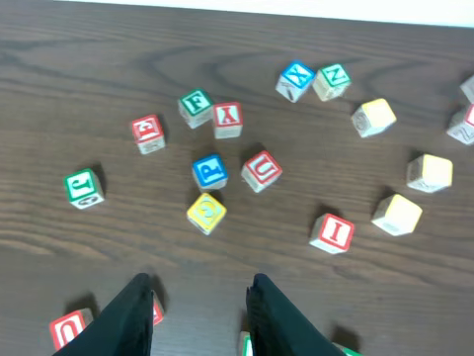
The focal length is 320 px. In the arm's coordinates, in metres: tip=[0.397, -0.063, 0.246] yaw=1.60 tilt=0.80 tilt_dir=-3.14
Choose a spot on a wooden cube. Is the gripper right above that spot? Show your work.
Wooden cube: at (473, 124)
Where the gripper would land: (190, 293)
Error right in the image ~ 0.319 m
Error up in the image ~ 0.183 m
Image right, in the arm's axes = (cos(yaw), sin(yaw)) = (cos(1.60), sin(1.60)) = (-0.029, 1.000)
Image up, in the arm's axes = (-sin(yaw), cos(yaw)) = (-1.000, -0.029)
Move = error right * image right + error up * image up = 0.319 * (-0.029, 1.000) + 0.183 * (-1.000, -0.029) = (-0.192, 0.314) m
Goal = tip + move = (0.397, -0.063) + (-0.192, 0.314) = (0.205, 0.251) m
Distance to move = sqrt((-0.192)**2 + 0.314**2) = 0.368 m
Lined up (within 0.02 m)? 0.368 >= 0.02, so no
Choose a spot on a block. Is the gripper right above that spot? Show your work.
Block: at (398, 213)
Where the gripper would land: (190, 293)
Error right in the image ~ 0.212 m
Error up in the image ~ 0.078 m
Image right, in the arm's axes = (cos(yaw), sin(yaw)) = (cos(1.60), sin(1.60)) = (-0.029, 1.000)
Image up, in the arm's axes = (-sin(yaw), cos(yaw)) = (-1.000, -0.029)
Move = error right * image right + error up * image up = 0.212 * (-0.029, 1.000) + 0.078 * (-1.000, -0.029) = (-0.084, 0.210) m
Goal = tip + move = (0.397, -0.063) + (-0.084, 0.210) = (0.313, 0.147) m
Distance to move = sqrt((-0.084)**2 + 0.210**2) = 0.226 m
Lined up (within 0.02 m)? 0.226 >= 0.02, so no
